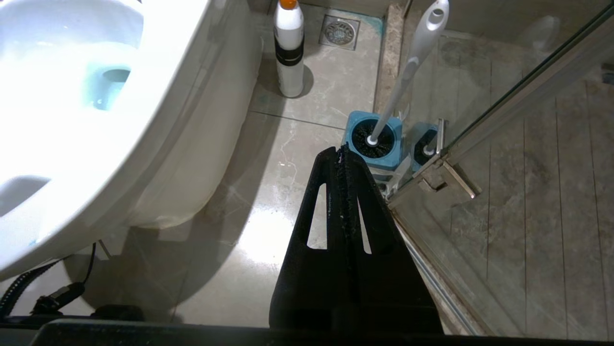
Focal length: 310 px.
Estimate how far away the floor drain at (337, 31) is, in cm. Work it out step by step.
Physical span ~ 9.3 cm
Opposite edges: (321, 29), (357, 35)
Span in pixels = sqrt((357 - 321)**2 + (35 - 29)**2) = 36 px
Depth = focal length * physical span / span in pixels = 310 * 9.3 / 36 = 80.1 cm
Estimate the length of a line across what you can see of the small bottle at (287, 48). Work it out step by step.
Physical span ~ 5.2 cm
Opposite edges: (275, 48), (303, 48)
Span in pixels = 303 - 275 = 28 px
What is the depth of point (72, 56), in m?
0.47
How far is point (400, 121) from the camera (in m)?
0.54
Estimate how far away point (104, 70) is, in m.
0.50
